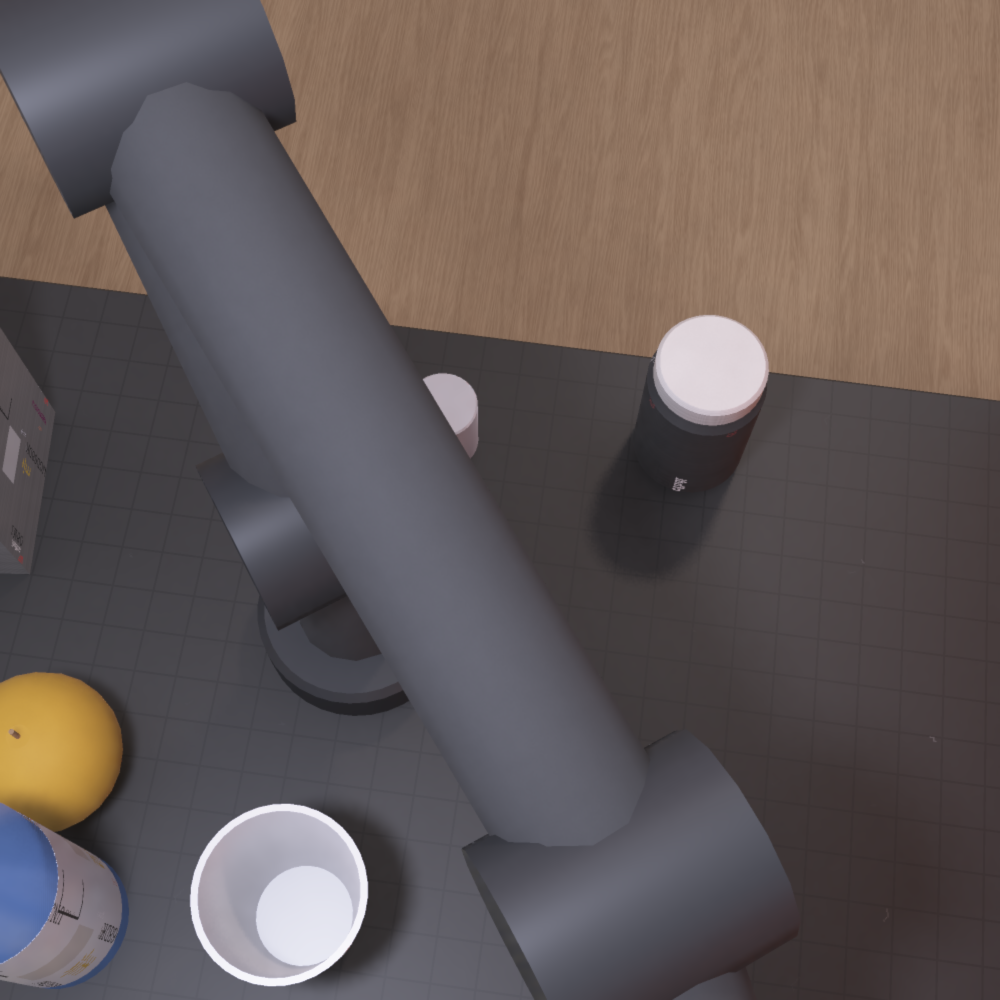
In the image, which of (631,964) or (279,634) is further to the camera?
(279,634)

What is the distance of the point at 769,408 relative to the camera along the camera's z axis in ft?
2.686

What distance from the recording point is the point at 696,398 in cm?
70.8

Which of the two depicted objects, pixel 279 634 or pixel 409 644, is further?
pixel 279 634

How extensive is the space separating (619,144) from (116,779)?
1.178m

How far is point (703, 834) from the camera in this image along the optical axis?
0.444m

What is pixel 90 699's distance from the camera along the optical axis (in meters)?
0.699

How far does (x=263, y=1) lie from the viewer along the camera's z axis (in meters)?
1.791

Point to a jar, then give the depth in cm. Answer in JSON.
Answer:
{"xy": [700, 402], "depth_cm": 70.8}

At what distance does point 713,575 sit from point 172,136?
420mm

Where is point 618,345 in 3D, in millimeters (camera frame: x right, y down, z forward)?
(132, -173, 1617)

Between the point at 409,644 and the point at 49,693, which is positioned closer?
the point at 409,644

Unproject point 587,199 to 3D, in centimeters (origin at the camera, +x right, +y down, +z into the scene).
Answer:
(10.2, -35.0, 168.7)

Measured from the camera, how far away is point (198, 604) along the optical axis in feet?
2.537

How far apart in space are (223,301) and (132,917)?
38.2 cm

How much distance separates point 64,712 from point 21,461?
149 millimetres

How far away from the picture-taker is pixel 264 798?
2.413 ft

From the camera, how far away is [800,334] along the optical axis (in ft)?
5.326
